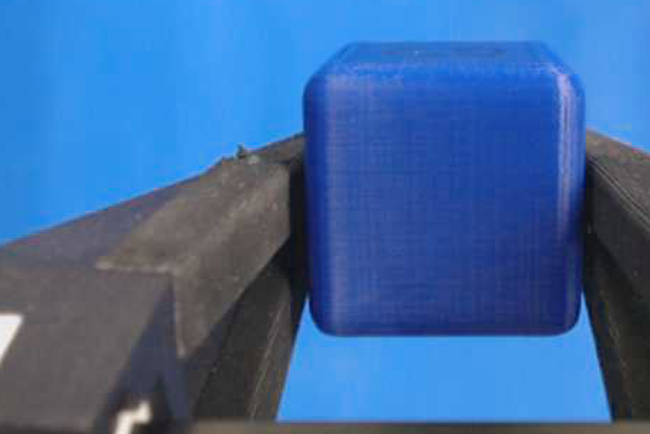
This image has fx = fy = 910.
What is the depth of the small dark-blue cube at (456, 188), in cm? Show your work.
Physical size ≈ 4.1 cm
Opposite edges: (305, 190), (584, 188)
Size in the image = sqrt((584 - 305)^2 + (190 - 188)^2) = 279 px
Distance from the camera = focal length * physical size / size in the image = 910 * 4.1 / 279 = 13.4 cm
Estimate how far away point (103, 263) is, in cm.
9.6
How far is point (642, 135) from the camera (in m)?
0.387
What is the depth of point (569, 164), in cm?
13.1
